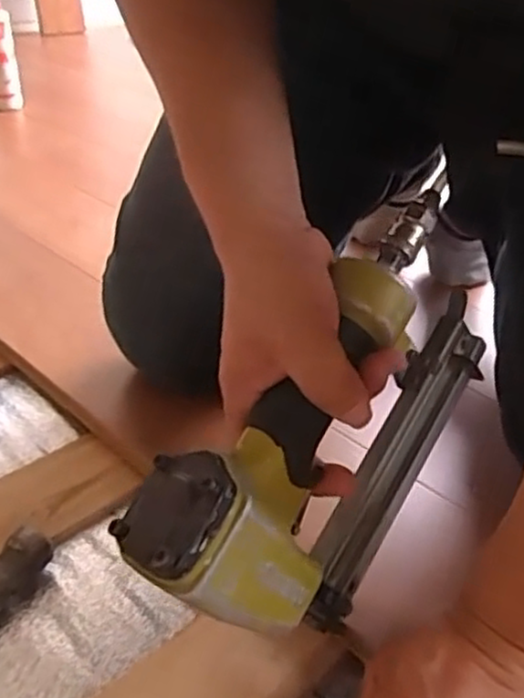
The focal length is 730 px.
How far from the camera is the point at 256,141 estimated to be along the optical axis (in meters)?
0.386

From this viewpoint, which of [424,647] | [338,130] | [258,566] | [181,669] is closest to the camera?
[258,566]

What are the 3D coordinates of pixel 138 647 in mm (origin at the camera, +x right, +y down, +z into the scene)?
(-75, 183, 451)

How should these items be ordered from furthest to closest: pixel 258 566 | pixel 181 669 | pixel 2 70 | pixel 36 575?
pixel 2 70
pixel 36 575
pixel 181 669
pixel 258 566

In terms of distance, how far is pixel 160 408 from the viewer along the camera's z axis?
60.1cm

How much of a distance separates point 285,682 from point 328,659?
0.101 feet

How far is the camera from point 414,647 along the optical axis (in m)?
0.374

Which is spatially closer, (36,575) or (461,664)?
(461,664)

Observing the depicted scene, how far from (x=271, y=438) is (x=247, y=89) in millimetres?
189

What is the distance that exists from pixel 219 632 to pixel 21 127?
1.288 m

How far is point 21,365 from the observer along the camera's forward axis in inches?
26.61

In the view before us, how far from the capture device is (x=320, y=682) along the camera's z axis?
0.433 metres

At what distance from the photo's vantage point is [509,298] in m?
0.560

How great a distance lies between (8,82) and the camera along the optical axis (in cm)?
141.9

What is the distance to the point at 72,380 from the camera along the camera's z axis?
662 millimetres

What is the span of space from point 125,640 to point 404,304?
268mm

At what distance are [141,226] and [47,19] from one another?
1.898 metres

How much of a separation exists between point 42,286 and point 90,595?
447 mm

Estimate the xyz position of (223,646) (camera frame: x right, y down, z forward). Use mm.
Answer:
(-23, 177, 436)

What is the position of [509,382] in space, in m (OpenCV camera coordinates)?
(0.184, 0.025, 0.533)

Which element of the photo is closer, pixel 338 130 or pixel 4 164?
pixel 338 130

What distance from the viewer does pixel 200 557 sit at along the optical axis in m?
0.317

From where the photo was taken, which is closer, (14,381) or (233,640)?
(233,640)
